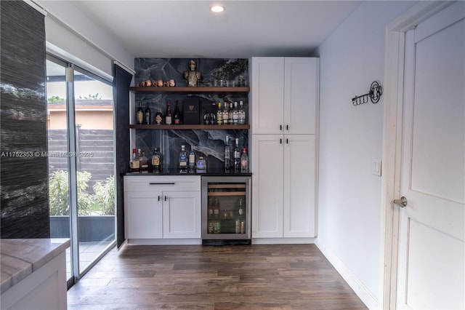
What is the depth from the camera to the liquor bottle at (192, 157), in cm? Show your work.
Edge pixels: (191, 145), (191, 173)
Real size parallel to the image plane ≈ 37.1 cm
Size in the image = 173 − 145 = 28 px
Focal length ≈ 250 px
Distance from the camera = focal length × real size / size in the image = 250 × 37.1 / 28 = 331.2 cm
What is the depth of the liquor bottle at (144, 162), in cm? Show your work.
Edge pixels: (140, 149), (142, 173)
Real size parallel to the image plane ≈ 31.0 cm
Size in the image = √((142 − 140)² + (173 − 149)²) = 24 px
Distance from the camera = focal length × real size / size in the image = 250 × 31.0 / 24 = 322.9 cm
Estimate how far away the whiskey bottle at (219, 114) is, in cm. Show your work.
Edge pixels: (219, 102), (219, 125)
Real size parallel to the image plane ≈ 30.2 cm
Size in the image = 125 − 102 = 23 px
Distance from the camera = focal length × real size / size in the image = 250 × 30.2 / 23 = 328.3 cm
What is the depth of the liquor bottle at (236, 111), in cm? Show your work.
Edge pixels: (235, 101), (236, 124)
Real size parallel to the image plane ≈ 30.5 cm
Size in the image = √((236 − 235)² + (124 − 101)²) = 23 px
Distance from the camera = focal length × real size / size in the image = 250 × 30.5 / 23 = 331.5 cm
